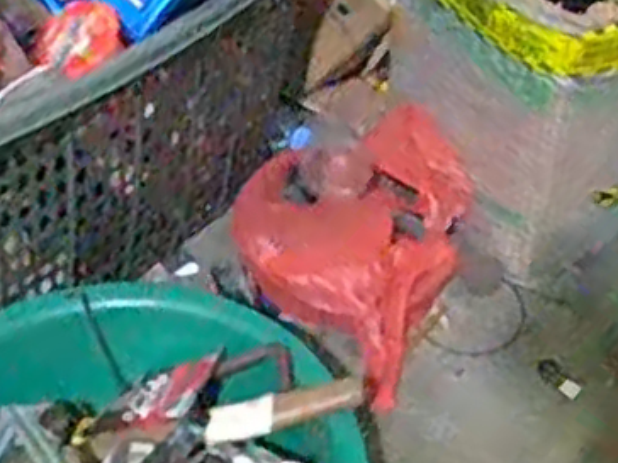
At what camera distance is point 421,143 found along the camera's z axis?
99.3 centimetres

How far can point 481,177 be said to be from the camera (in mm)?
970

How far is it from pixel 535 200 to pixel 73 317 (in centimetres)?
42.8

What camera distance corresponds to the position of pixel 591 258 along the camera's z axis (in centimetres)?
99.9

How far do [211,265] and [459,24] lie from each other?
1.123 ft

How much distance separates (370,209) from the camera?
1.003 metres

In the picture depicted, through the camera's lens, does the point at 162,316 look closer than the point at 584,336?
Yes

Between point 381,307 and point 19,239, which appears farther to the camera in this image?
point 381,307

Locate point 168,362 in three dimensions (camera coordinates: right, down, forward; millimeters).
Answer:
(-111, 104, 868)

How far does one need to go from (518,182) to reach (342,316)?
20.7cm

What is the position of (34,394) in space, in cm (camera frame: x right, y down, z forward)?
(-21.3, 12.6, 85.9)

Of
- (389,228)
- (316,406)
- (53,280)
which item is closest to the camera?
(316,406)

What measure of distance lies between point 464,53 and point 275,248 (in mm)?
249

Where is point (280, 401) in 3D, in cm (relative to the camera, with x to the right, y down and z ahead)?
(-1.9, 12.4, 78.8)

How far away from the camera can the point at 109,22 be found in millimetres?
764

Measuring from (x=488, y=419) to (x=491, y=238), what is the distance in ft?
0.566

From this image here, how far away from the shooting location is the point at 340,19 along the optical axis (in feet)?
3.502

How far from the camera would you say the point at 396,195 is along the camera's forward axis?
100.5cm

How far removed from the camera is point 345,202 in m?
1.007

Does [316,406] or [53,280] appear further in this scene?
[53,280]

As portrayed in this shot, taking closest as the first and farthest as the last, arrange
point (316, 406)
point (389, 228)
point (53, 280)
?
point (316, 406) → point (53, 280) → point (389, 228)

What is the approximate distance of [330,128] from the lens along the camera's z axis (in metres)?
1.147

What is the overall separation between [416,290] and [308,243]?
112 mm
